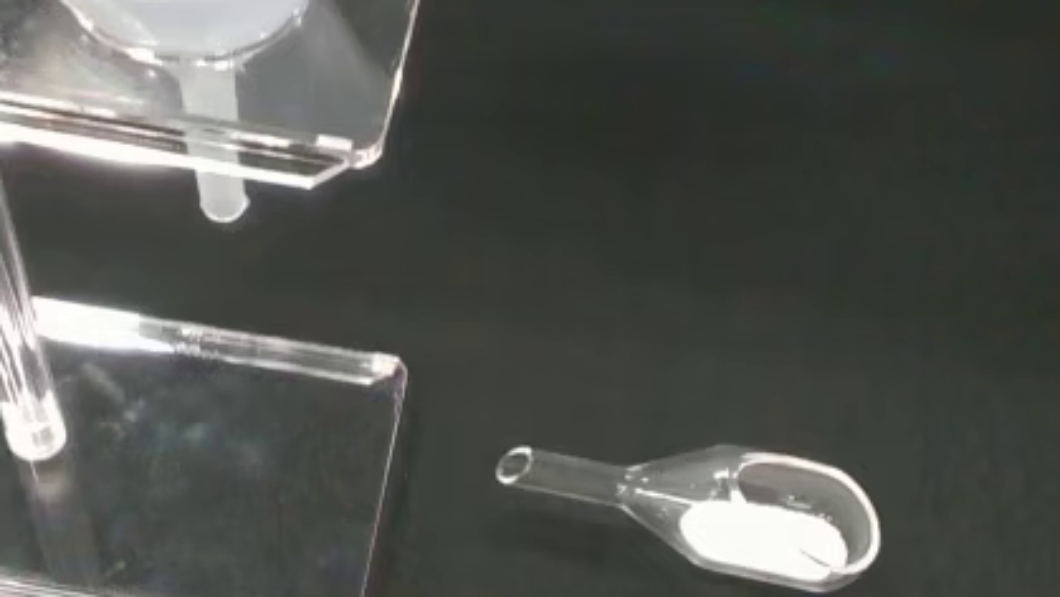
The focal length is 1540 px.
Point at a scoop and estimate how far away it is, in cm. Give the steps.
Location: (772, 519)
Edge pixels: (501, 461), (878, 540)
Size in pixels = sqrt((878 - 501)^2 + (540 - 461)^2) = 385 px
Actual size ≈ 10.6 cm
Distance from the camera = focal length * actual size / size in pixels = 1540 * 10.6 / 385 = 42.4 cm
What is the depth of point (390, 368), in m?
0.46
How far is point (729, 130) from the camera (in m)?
0.53
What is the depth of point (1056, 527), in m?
0.45
